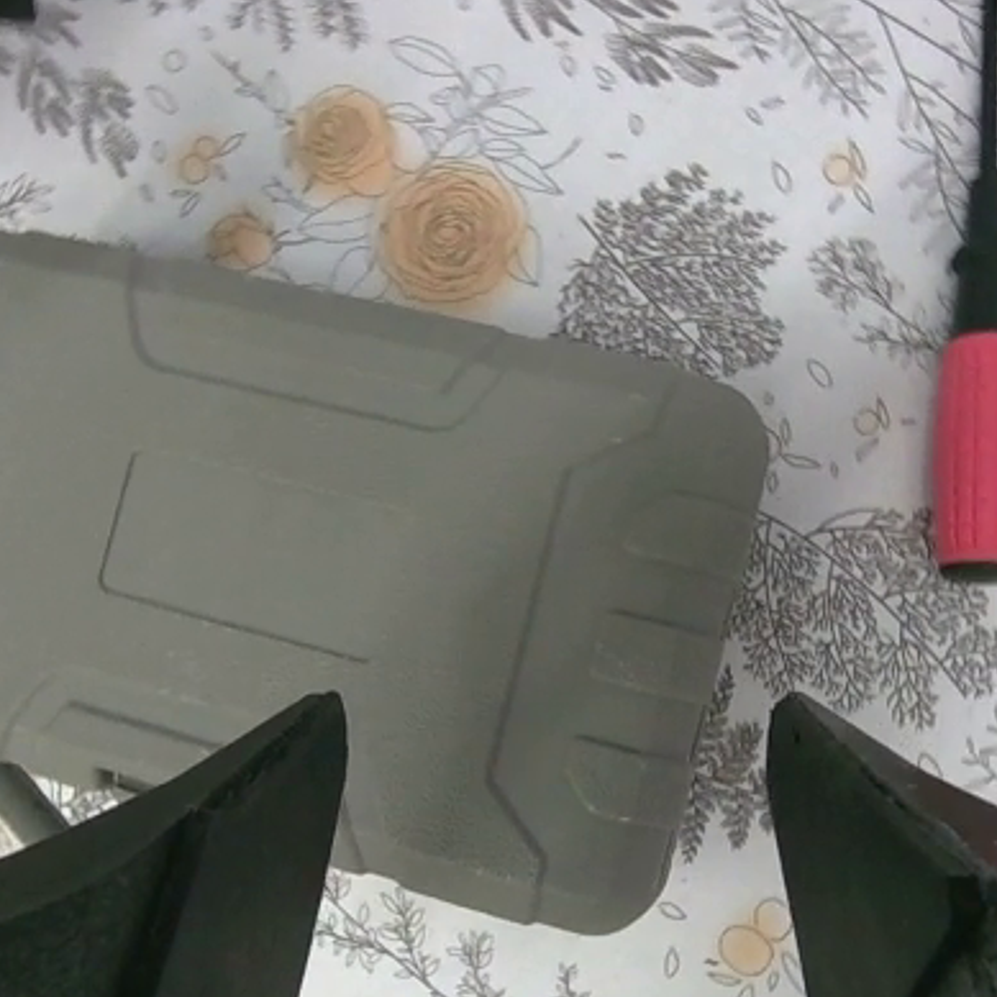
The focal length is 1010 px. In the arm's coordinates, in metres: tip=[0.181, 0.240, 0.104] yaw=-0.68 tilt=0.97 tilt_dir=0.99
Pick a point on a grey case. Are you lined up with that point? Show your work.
Grey case: at (180, 501)
Where the gripper would land if lowered straight down: (592, 708)
Gap right in the image ≈ -0.088 m
Gap up in the image ≈ 0.044 m
Image right, in the arm's axes = (cos(yaw), sin(yaw)) = (cos(-0.68), sin(-0.68)) = (0.778, -0.629)
Image up, in the arm's axes = (-sin(yaw), cos(yaw)) = (0.629, 0.778)
Move = gap right × image right + gap up × image up = -0.088 × (0.778, -0.629) + 0.044 × (0.629, 0.778) = (-0.041, 0.090) m
Target = tip + move = (0.181, 0.240) + (-0.041, 0.090) = (0.140, 0.330) m
Distance to move = √((-0.041)² + 0.090²) = 0.099 m
Lined up (within 0.02 m)? 0.099 ≥ 0.02, so no
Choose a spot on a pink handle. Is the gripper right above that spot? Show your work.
Pink handle: at (985, 393)
Where the gripper would land if lowered straight down: (592, 708)
Gap right in the image ≈ 0.084 m
Gap up in the image ≈ 0.069 m
Image right, in the arm's axes = (cos(yaw), sin(yaw)) = (cos(-0.68), sin(-0.68)) = (0.778, -0.629)
Image up, in the arm's axes = (-sin(yaw), cos(yaw)) = (0.629, 0.778)
Move = gap right × image right + gap up × image up = 0.084 × (0.778, -0.629) + 0.069 × (0.629, 0.778) = (0.109, 0.001) m
Target = tip + move = (0.181, 0.240) + (0.109, 0.001) = (0.290, 0.241) m
Distance to move = √(0.109² + 0.001²) = 0.109 m
Lined up (within 0.02 m)? 0.109 ≥ 0.02, so no
